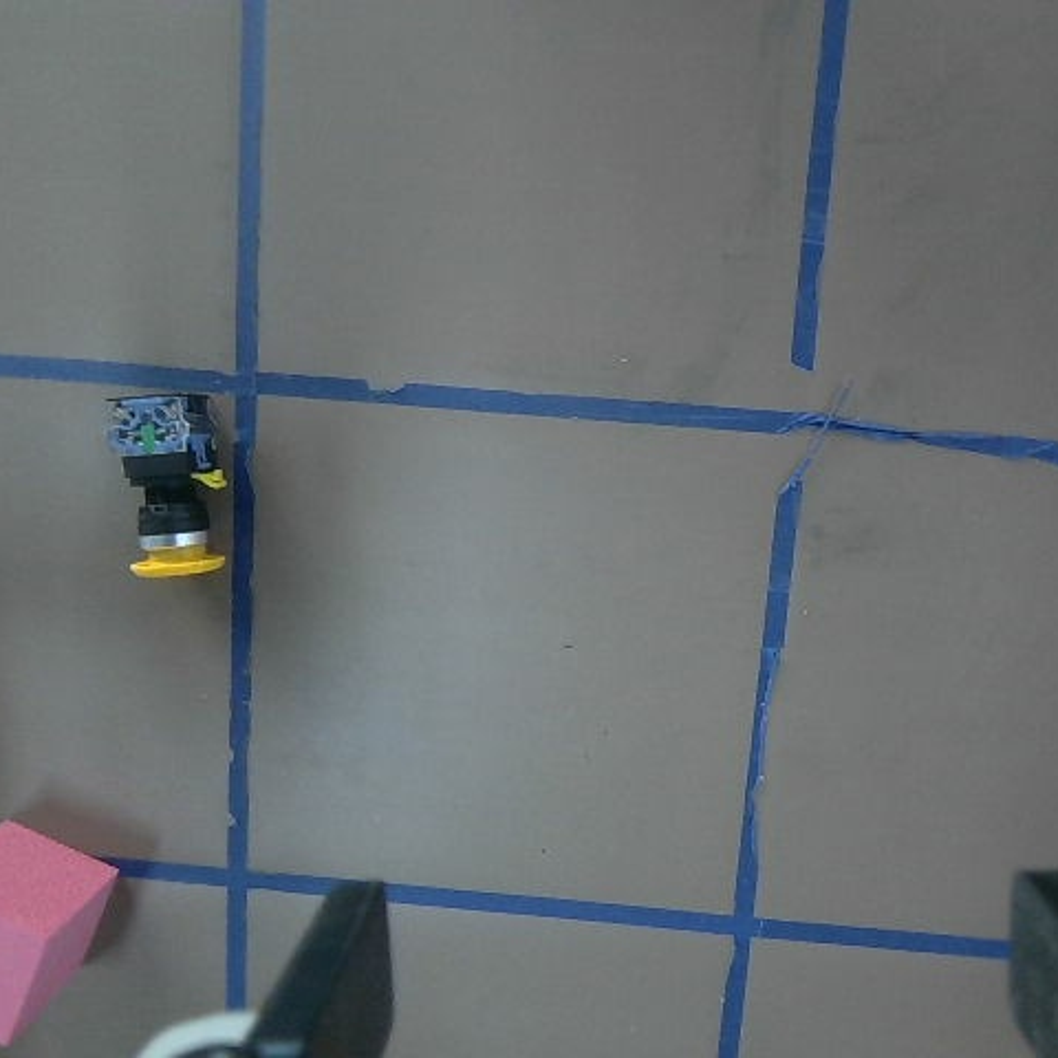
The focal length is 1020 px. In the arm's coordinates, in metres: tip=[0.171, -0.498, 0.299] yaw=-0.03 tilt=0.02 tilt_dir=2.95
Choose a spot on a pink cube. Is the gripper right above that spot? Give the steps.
Pink cube: pixel (3, 924)
Spot straight below the gripper: (665, 594)
Error right in the picture ≈ -0.285 m
Error up in the picture ≈ -0.132 m
Picture right, in the arm's axes = (cos(yaw), sin(yaw)) = (cos(-0.03), sin(-0.03)) = (1.000, -0.030)
Picture up, in the arm's axes = (-sin(yaw), cos(yaw)) = (0.030, 1.000)
Move = error right * picture right + error up * picture up = -0.285 * (1.000, -0.030) + (-0.132) * (0.030, 1.000) = (-0.289, -0.123) m
Goal = tip + move = (0.171, -0.498) + (-0.289, -0.123) = (-0.118, -0.621) m
Length of the move = sqrt((-0.289)^2 + (-0.123)^2) = 0.314 m
Lined up (within 0.02 m)? 0.314 >= 0.02, so no
